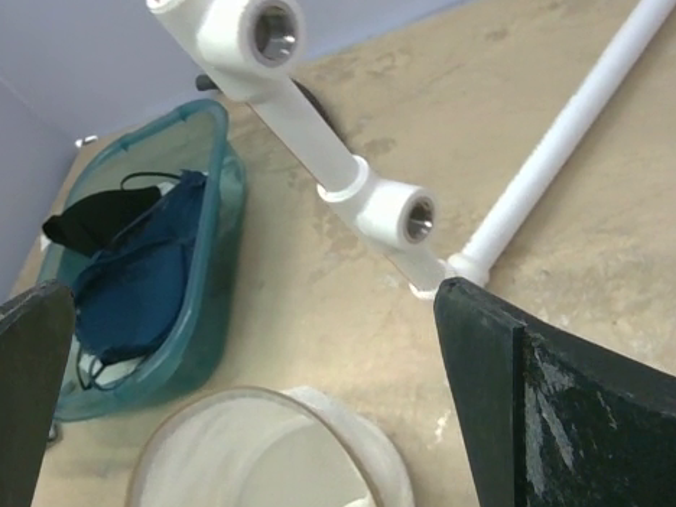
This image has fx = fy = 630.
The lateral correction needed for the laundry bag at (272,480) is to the right.
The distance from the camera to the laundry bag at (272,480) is 49 centimetres.
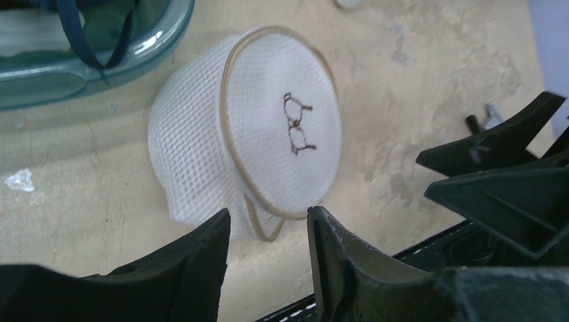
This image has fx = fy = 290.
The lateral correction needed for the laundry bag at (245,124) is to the left.
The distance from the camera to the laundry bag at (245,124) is 21 centimetres.
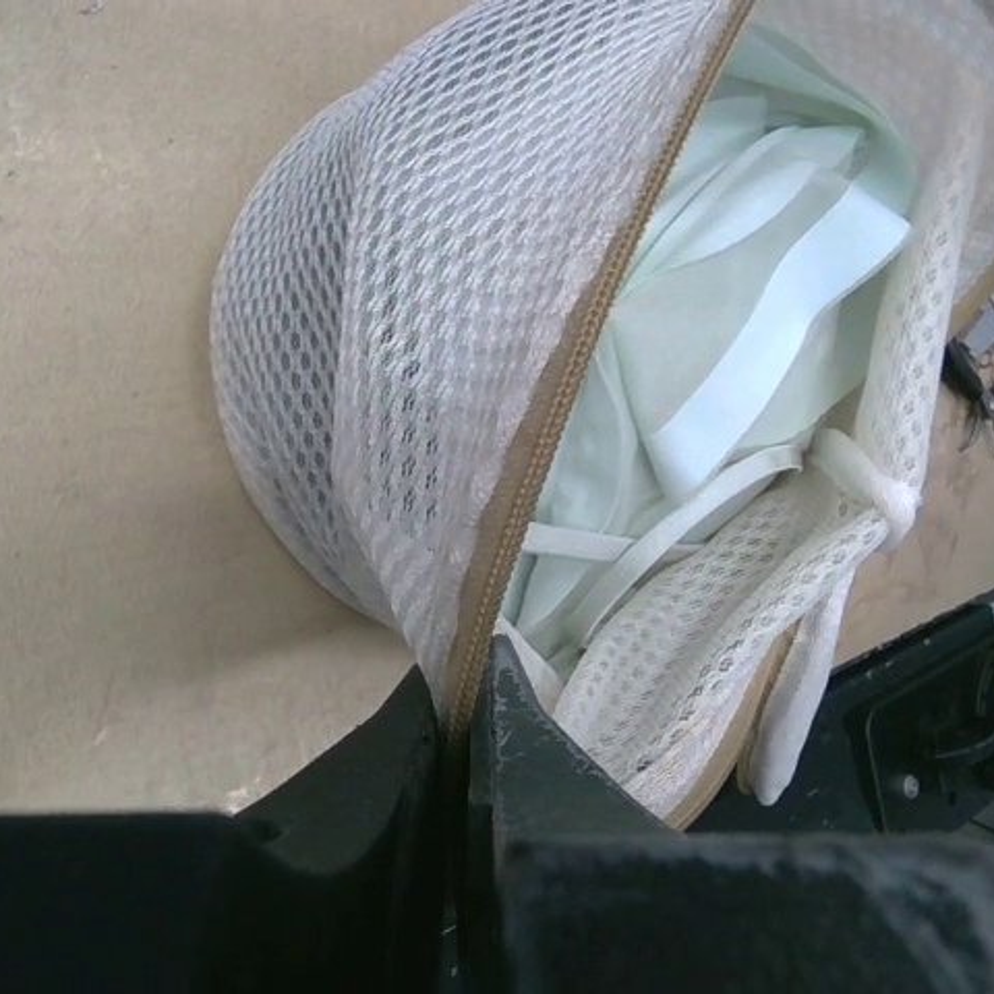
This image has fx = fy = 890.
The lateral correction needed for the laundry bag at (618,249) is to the right.
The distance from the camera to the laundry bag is 11 centimetres.
